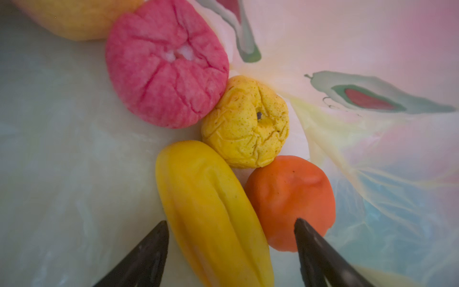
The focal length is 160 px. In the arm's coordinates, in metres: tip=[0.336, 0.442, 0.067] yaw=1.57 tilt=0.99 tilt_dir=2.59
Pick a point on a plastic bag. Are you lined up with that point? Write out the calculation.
Plastic bag: at (80, 203)
Spot straight below the gripper: (231, 230)
Gap right in the picture ≈ -0.073 m
Gap up in the picture ≈ 0.014 m
Picture right, in the arm's axes = (cos(yaw), sin(yaw)) = (cos(1.57), sin(1.57)) = (0.001, 1.000)
Picture up, in the arm's axes = (-sin(yaw), cos(yaw)) = (-1.000, 0.001)
Move = gap right · picture right + gap up · picture up = -0.073 · (0.001, 1.000) + 0.014 · (-1.000, 0.001) = (-0.014, -0.073) m
Goal = tip + move = (0.336, 0.442) + (-0.014, -0.073) = (0.322, 0.369) m
Distance to move = √((-0.014)² + (-0.073)²) = 0.074 m
Lined up (within 0.02 m)? 0.074 ≥ 0.02, so no
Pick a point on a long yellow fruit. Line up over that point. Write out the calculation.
Long yellow fruit: at (212, 219)
Spot straight below the gripper: (231, 230)
Gap right in the picture ≈ -0.014 m
Gap up in the picture ≈ 0.007 m
Picture right, in the arm's axes = (cos(yaw), sin(yaw)) = (cos(1.57), sin(1.57)) = (0.001, 1.000)
Picture up, in the arm's axes = (-sin(yaw), cos(yaw)) = (-1.000, 0.001)
Move = gap right · picture right + gap up · picture up = -0.014 · (0.001, 1.000) + 0.007 · (-1.000, 0.001) = (-0.007, -0.014) m
Goal = tip + move = (0.336, 0.442) + (-0.007, -0.014) = (0.329, 0.428) m
Distance to move = √((-0.007)² + (-0.014)²) = 0.016 m
Lined up to begin with (within 0.02 m)? 0.016 < 0.02, so yes
